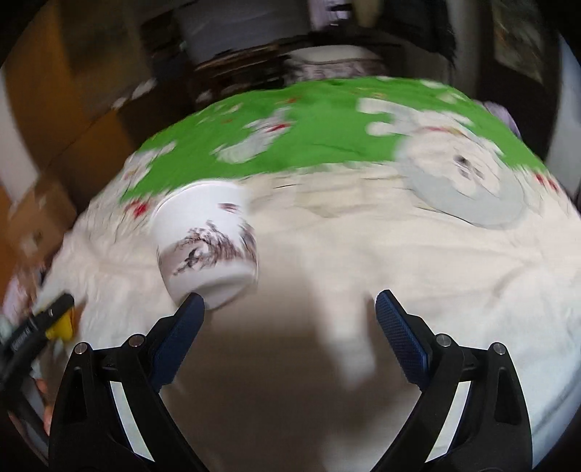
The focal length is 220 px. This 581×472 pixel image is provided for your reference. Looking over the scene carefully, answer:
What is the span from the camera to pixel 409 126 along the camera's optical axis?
26.2cm

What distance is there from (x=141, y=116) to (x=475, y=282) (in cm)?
115.8

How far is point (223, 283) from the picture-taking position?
125 millimetres

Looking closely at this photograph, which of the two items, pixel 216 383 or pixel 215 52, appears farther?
pixel 215 52

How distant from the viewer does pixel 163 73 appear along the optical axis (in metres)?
2.384

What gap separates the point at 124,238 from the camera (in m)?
0.216

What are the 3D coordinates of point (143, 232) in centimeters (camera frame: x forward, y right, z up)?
(21.3, -16.7, -0.1)

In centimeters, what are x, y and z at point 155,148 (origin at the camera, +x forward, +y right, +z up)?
(41.4, -31.1, 19.1)

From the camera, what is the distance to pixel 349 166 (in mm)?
216

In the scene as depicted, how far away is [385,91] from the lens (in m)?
0.375

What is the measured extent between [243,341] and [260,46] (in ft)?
8.541

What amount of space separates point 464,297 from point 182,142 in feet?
1.568

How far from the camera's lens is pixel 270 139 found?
0.287 meters

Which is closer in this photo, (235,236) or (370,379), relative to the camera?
(370,379)

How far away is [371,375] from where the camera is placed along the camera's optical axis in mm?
95

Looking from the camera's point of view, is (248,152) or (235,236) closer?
(235,236)

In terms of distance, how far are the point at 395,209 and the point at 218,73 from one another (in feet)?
5.923
